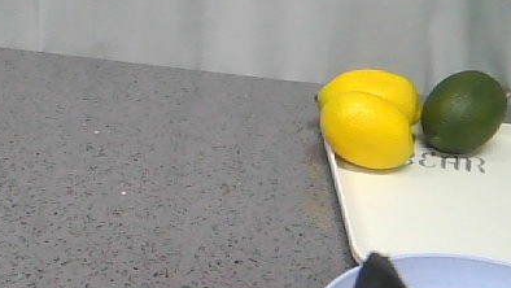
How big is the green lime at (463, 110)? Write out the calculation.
Actual size ~ 7.6 cm
Edges: (437, 148), (489, 75)
Apparent size = sqrt((489 - 437)**2 + (148 - 75)**2) = 90 px
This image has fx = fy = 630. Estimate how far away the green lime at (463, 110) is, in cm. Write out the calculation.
Distance from the camera = focal length * actual size / apparent size = 630 * 7.6 / 90 = 53.2 cm
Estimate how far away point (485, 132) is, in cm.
55.2
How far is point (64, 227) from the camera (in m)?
0.44
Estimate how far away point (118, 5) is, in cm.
69.3
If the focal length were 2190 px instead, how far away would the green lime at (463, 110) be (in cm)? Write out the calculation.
Distance from the camera = focal length * actual size / apparent size = 2190 * 7.6 / 90 = 184.9 cm
